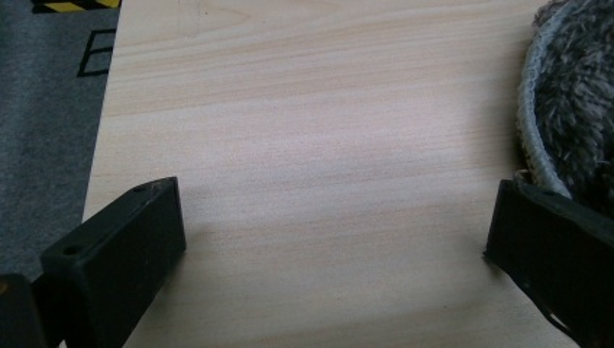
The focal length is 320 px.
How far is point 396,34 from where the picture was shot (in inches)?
5.62

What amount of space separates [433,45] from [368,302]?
0.112 meters

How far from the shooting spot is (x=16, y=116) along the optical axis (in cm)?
77.0

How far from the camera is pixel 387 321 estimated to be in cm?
9.5

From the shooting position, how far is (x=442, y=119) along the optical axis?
12.3 cm

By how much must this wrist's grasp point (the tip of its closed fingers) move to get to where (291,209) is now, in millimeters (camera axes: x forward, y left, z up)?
(-1, 15, -5)

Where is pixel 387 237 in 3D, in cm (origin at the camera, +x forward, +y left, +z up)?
(10.5, -2.7, -2.1)

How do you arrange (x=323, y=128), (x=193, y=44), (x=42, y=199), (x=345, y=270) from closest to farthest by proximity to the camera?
(x=345, y=270)
(x=323, y=128)
(x=193, y=44)
(x=42, y=199)

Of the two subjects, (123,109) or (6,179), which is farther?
(6,179)

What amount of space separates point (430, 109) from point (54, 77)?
102.5cm

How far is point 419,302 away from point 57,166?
0.857 metres

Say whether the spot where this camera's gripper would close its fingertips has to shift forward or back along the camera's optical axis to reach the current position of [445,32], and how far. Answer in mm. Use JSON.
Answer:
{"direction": "forward", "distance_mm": 29}

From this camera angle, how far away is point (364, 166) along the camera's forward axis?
4.62 inches

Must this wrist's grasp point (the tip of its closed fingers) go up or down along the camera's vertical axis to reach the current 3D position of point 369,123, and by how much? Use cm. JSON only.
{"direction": "up", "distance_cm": 2.8}

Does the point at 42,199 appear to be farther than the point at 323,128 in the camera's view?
Yes

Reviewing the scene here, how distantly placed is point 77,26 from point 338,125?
1115 mm

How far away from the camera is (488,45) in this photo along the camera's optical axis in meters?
0.139

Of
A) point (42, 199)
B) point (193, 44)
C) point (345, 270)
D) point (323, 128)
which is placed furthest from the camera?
point (42, 199)

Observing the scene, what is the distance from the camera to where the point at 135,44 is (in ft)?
0.492

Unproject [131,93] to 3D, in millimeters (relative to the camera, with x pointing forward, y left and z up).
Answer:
(138, 78, 36)

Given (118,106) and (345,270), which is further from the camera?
(118,106)

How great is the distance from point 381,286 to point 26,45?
1.196 meters

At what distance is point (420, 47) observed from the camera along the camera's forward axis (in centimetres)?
13.9

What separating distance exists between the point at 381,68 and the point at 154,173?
0.342 feet

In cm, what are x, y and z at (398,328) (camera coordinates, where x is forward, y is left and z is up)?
(9.4, -2.8, -4.6)

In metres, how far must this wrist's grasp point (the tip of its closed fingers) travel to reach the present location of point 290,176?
0.018

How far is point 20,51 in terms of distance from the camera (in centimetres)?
87.0
